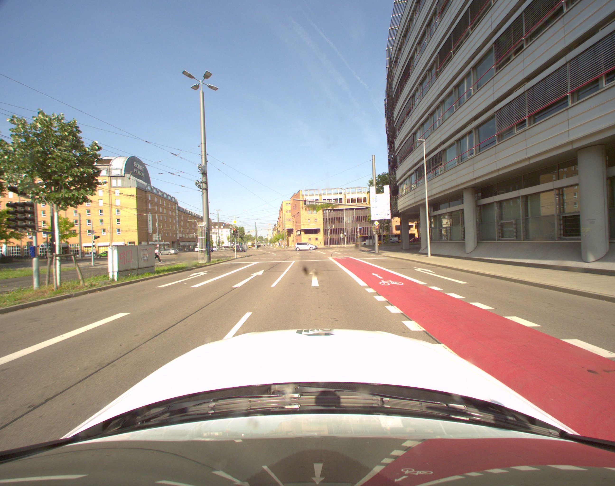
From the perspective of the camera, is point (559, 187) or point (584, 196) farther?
point (559, 187)

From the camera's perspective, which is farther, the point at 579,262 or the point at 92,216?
the point at 92,216

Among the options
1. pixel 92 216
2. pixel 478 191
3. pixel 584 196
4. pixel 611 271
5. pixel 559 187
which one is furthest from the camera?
pixel 92 216

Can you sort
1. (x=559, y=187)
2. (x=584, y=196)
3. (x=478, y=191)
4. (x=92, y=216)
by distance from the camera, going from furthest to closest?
(x=92, y=216), (x=478, y=191), (x=559, y=187), (x=584, y=196)

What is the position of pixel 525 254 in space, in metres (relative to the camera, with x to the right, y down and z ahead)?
(9.69, 0.57, 10.44)

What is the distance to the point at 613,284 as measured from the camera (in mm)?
6214

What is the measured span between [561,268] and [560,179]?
3.57 meters

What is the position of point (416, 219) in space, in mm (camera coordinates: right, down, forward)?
(14002, -2951, 30758)

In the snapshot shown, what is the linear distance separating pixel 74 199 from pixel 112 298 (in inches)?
153

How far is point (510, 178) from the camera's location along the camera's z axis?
1185 cm

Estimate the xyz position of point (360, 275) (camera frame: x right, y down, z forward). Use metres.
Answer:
(2.13, 1.46, 10.04)

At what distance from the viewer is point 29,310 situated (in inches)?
220

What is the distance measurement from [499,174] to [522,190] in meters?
1.27

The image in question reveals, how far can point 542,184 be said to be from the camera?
10.0 m

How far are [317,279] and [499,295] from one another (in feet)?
18.6

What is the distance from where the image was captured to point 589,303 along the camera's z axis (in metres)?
5.14

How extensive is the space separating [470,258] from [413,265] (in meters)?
3.61

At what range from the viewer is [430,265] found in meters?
12.9

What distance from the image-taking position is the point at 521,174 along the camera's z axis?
441 inches

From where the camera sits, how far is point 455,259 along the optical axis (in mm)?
14099

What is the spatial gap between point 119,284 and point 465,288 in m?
11.8

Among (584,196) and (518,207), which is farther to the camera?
(518,207)

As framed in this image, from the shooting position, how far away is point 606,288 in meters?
5.92
